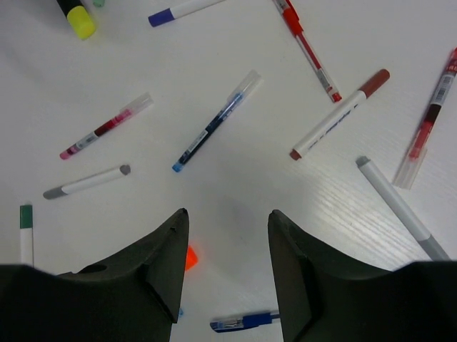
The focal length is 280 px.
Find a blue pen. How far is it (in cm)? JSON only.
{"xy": [251, 81], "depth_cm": 30.6}
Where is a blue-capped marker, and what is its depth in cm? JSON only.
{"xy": [172, 13], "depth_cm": 32.8}
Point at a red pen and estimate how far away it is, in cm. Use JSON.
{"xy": [290, 17], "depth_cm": 29.5}
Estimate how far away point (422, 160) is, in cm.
26.2
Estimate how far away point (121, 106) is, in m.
0.343
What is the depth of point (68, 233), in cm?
35.1
